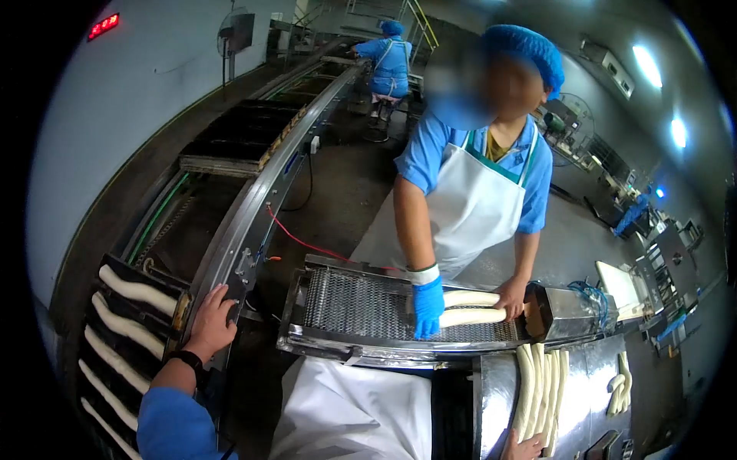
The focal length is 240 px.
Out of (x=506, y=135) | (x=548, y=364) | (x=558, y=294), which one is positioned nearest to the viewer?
(x=506, y=135)

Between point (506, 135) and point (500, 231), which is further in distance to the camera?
point (500, 231)

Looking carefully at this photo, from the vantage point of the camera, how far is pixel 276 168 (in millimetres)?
780

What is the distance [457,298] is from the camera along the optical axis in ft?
2.249

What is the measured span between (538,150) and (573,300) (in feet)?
1.822

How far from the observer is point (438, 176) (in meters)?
0.541

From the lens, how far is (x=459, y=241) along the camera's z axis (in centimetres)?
63.9

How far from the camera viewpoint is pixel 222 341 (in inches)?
16.15

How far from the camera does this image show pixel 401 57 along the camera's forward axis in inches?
81.07

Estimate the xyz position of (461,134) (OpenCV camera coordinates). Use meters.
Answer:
(0.177, -0.226, 0.493)

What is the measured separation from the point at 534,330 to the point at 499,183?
0.498 metres

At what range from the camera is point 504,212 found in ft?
1.873

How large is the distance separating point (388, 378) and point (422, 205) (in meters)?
0.531

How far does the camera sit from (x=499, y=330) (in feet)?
2.125

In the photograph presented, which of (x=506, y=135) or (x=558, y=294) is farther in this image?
(x=558, y=294)

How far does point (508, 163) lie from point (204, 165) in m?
1.008

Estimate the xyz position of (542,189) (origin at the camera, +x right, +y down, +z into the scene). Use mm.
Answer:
(459, -126, 570)

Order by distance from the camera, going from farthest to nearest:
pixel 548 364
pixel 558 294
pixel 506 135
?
pixel 558 294 > pixel 548 364 > pixel 506 135

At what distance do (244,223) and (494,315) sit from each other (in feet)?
2.583

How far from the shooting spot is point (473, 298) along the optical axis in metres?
0.678

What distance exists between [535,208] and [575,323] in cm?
46.1

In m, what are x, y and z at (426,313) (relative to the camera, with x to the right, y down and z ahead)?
(0.099, 0.192, 0.532)
